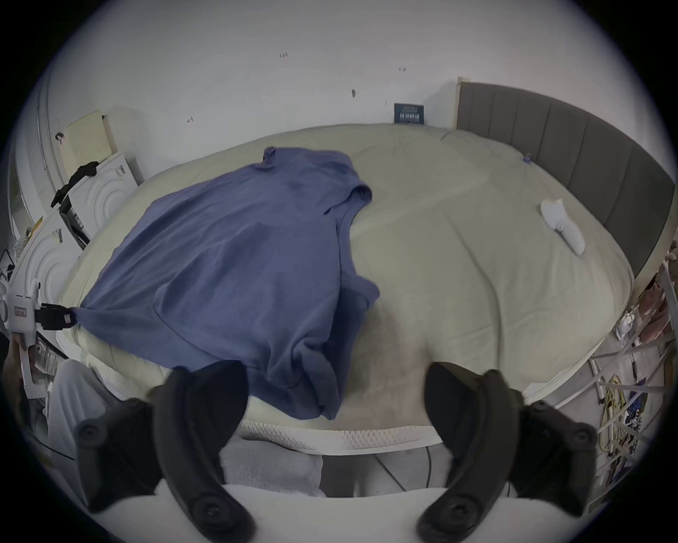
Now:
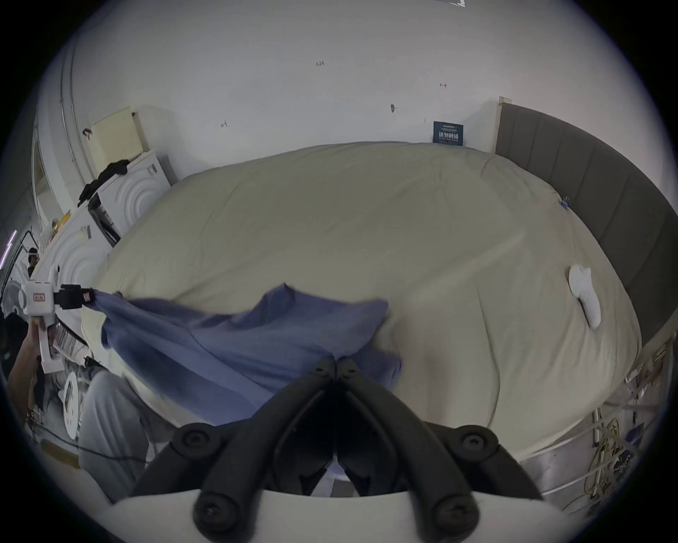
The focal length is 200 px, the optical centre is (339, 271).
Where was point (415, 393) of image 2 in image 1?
[397, 308]
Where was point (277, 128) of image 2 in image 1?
[241, 120]
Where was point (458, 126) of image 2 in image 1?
[419, 107]
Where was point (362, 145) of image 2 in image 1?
[324, 128]
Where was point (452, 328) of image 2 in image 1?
[426, 243]
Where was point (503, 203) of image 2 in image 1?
[463, 157]
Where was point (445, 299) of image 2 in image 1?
[413, 221]
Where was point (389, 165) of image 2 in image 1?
[349, 137]
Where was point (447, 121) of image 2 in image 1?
[407, 102]
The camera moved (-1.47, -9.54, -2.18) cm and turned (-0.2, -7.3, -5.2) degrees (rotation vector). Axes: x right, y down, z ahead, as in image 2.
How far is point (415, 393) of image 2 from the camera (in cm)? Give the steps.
In image 1: (397, 308)
Lens distortion: too large to triangulate
Depth ≈ 18.3 cm
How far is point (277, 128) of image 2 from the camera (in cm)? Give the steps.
In image 1: (241, 120)
Lens distortion: too large to triangulate
Depth ≈ 91.1 cm
